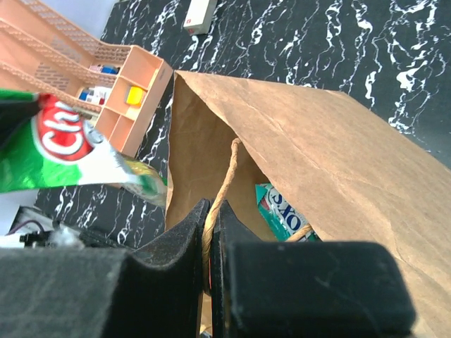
Give me the range from the camera to the green packet near (x=51, y=148). Depth: 29cm.
The red logo near (x=61, y=136): how long? Maybe 8cm.
